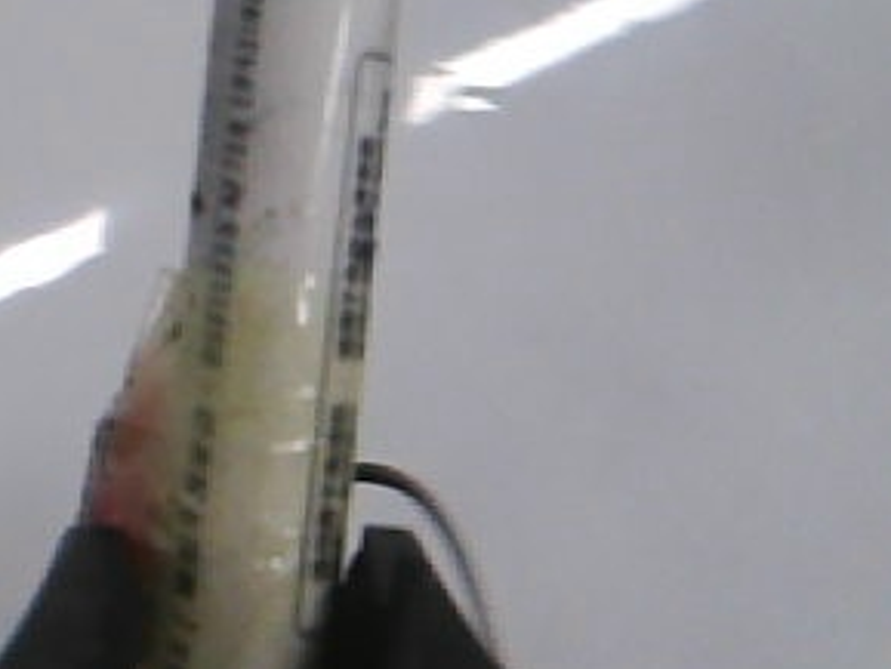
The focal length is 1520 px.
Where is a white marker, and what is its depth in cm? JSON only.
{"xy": [229, 436], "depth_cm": 10.1}
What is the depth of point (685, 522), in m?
0.30
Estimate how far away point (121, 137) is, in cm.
24.8
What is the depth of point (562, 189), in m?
0.29
